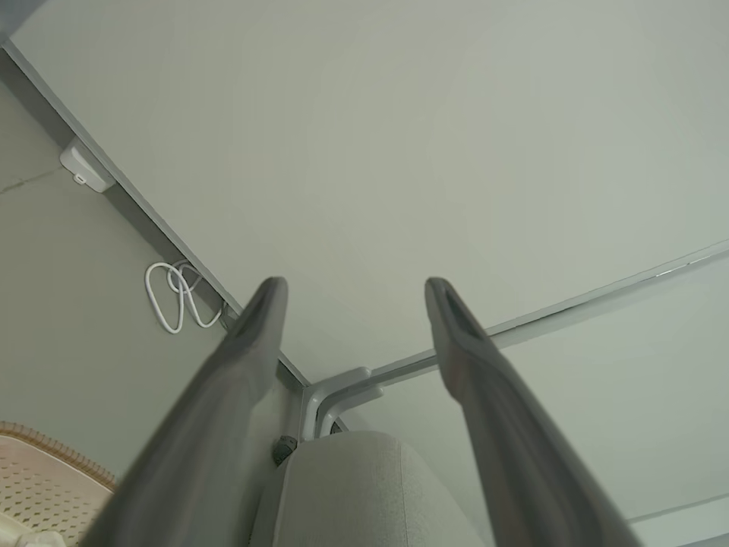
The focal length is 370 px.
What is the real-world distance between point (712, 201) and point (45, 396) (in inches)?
46.18

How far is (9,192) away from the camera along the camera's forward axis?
0.56 m

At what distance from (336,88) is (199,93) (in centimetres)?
23.1

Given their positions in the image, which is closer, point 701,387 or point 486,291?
point 486,291

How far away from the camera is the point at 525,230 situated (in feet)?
2.45

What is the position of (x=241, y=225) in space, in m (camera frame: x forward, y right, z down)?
(0.748, -0.246, -0.098)

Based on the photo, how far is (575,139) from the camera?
64.1 cm

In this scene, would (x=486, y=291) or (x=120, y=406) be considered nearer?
(x=120, y=406)

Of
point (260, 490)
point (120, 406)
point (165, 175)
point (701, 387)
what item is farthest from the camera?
point (701, 387)

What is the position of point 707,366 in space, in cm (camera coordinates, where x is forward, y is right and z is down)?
(89.5, 85.9, 23.4)

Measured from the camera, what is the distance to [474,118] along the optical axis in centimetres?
63.1

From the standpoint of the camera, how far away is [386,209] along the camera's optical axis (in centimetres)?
72.6

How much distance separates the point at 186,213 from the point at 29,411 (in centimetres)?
40.5

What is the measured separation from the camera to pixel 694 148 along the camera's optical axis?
634 millimetres

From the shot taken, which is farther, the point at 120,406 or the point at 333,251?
the point at 333,251

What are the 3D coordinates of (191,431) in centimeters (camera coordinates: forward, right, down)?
(6.3, -2.9, 2.7)

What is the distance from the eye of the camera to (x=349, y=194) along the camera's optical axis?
71.1cm

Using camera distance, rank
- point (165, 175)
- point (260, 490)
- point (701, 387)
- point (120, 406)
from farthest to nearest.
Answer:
1. point (701, 387)
2. point (260, 490)
3. point (165, 175)
4. point (120, 406)

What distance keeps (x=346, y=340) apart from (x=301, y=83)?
57.9cm

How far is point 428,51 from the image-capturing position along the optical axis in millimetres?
575

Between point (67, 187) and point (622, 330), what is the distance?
1.21 meters

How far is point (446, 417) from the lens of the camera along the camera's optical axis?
3.514ft

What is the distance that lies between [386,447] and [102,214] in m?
0.70
